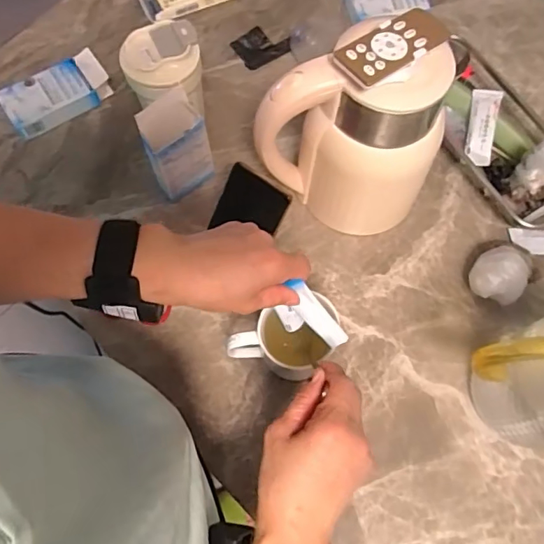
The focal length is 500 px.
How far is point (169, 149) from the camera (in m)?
0.582
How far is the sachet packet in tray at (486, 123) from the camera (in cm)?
64.2
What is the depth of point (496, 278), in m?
0.552
